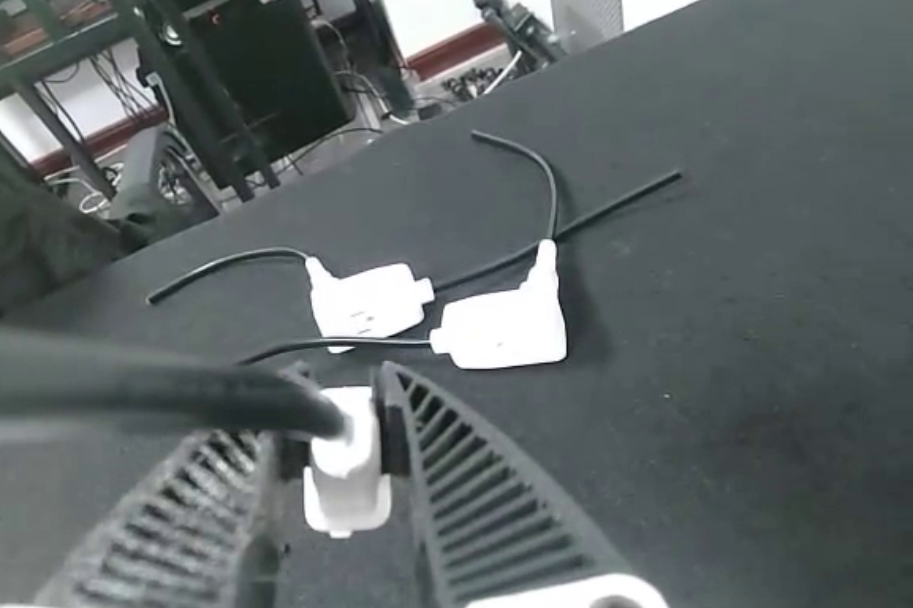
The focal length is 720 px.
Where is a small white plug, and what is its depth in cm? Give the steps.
Position in the image: (348, 491)
Edge pixels: (310, 462), (380, 462)
Apparent span = 380 - 310 = 70 px
True span ≈ 1.2 cm
Distance = focal length * true span / apparent span = 720 * 1.2 / 70 = 12.3 cm
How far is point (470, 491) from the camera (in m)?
0.097
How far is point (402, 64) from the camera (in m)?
1.607
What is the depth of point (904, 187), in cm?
29.4
